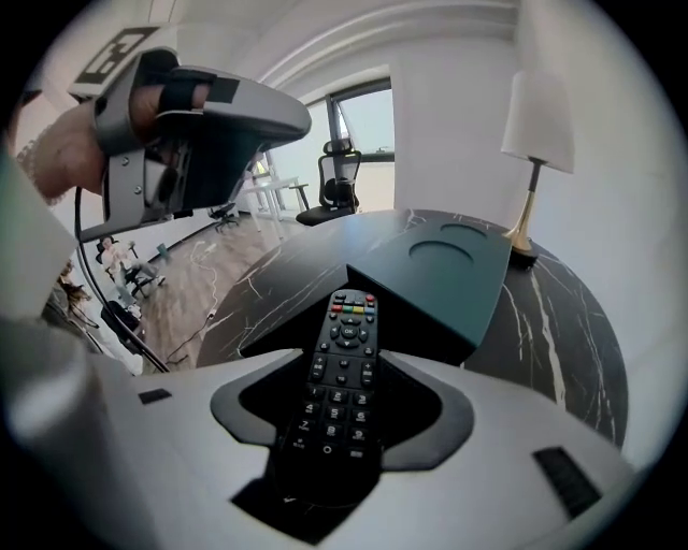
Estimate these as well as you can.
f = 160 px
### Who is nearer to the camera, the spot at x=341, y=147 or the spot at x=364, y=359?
The spot at x=364, y=359

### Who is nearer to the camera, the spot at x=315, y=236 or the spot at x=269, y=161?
The spot at x=315, y=236

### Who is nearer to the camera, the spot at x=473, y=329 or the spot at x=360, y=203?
The spot at x=473, y=329

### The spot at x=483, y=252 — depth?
Around 17.7 centimetres

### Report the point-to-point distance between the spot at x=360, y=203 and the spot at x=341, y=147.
Around 79.7 centimetres

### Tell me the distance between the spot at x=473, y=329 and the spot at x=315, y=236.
Around 40.5 centimetres

